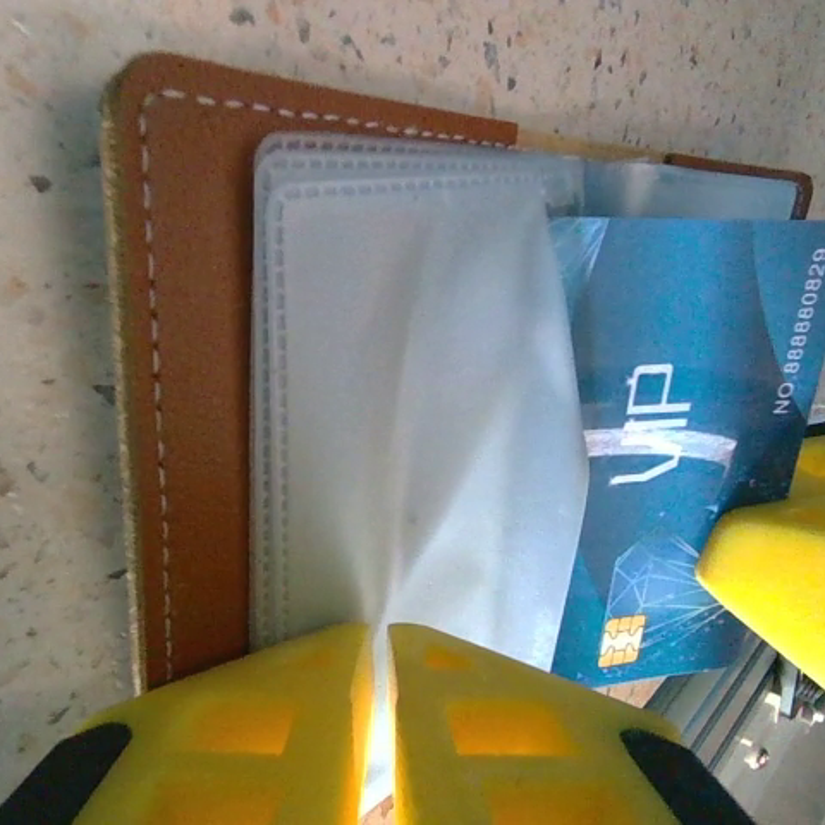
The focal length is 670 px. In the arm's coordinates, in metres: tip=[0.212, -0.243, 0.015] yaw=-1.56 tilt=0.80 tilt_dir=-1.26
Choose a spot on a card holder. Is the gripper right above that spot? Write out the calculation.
Card holder: pixel (201, 344)
Going straight down, the gripper lands at: (333, 632)
Error right in the picture ≈ -0.023 m
Error up in the picture ≈ 0.046 m
Picture right, in the arm's axes = (cos(yaw), sin(yaw)) = (cos(-1.56), sin(-1.56)) = (0.011, -1.000)
Picture up, in the arm's axes = (-sin(yaw), cos(yaw)) = (1.000, 0.011)
Move = error right * picture right + error up * picture up = -0.023 * (0.011, -1.000) + 0.046 * (1.000, 0.011) = (0.046, 0.024) m
Target = tip + move = (0.212, -0.243) + (0.046, 0.024) = (0.258, -0.219) m
Distance to move = sqrt(0.046^2 + 0.024^2) = 0.052 m
Lined up (within 0.02 m)? 0.052 >= 0.02, so no
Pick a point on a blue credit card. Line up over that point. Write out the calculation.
Blue credit card: pixel (691, 344)
Going straight down, the gripper lands at: (333, 632)
Error right in the picture ≈ 0.049 m
Error up in the picture ≈ 0.040 m
Picture right, in the arm's axes = (cos(yaw), sin(yaw)) = (cos(-1.56), sin(-1.56)) = (0.011, -1.000)
Picture up, in the arm's axes = (-sin(yaw), cos(yaw)) = (1.000, 0.011)
Move = error right * picture right + error up * picture up = 0.049 * (0.011, -1.000) + 0.040 * (1.000, 0.011) = (0.041, -0.049) m
Target = tip + move = (0.212, -0.243) + (0.041, -0.049) = (0.253, -0.292) m
Distance to move = sqrt(0.041^2 + (-0.049)^2) = 0.064 m
Lined up before the move (within 0.02 m)? 0.064 >= 0.02, so no
